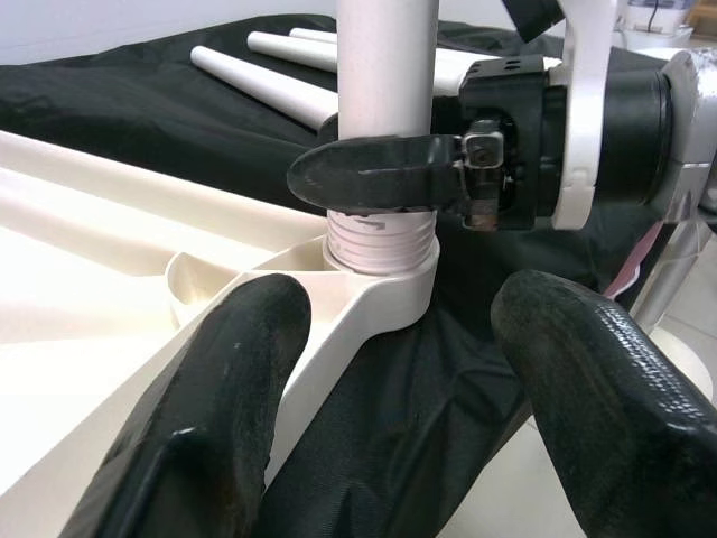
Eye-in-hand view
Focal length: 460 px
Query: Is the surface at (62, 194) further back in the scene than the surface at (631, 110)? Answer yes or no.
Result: Yes.
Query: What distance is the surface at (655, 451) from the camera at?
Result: Roughly 5.6cm.
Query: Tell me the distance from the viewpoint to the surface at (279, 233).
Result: Roughly 24.5cm.
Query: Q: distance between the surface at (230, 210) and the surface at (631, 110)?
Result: Roughly 19.3cm.
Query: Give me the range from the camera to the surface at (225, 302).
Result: Roughly 8.5cm.
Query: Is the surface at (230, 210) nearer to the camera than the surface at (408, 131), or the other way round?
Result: The surface at (408, 131).
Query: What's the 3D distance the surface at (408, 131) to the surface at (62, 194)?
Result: Roughly 23.7cm.
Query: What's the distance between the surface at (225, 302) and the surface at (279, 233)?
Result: Roughly 16.3cm.
